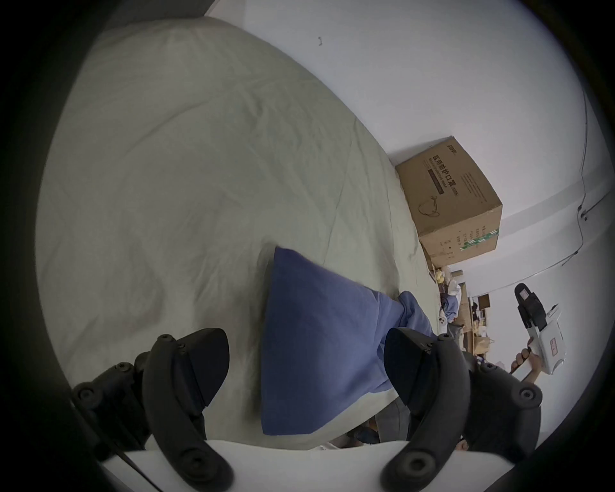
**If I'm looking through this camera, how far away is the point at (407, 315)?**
roughly 29.6 cm

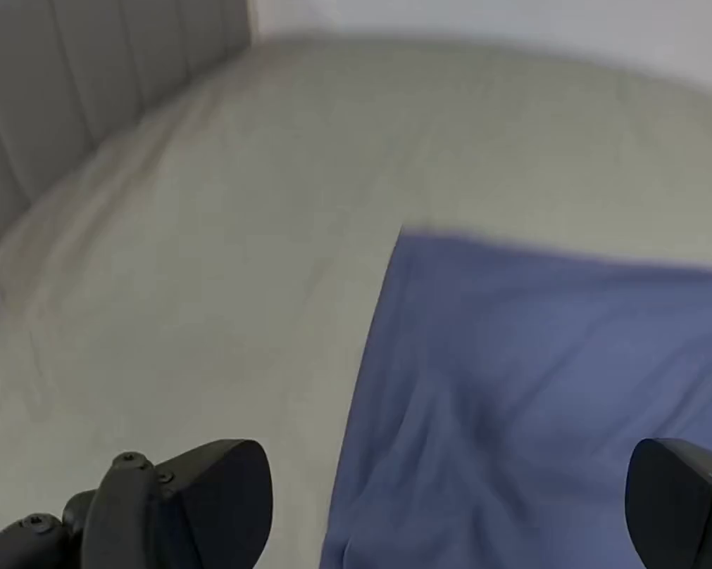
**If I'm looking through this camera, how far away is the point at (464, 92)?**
roughly 57.8 cm

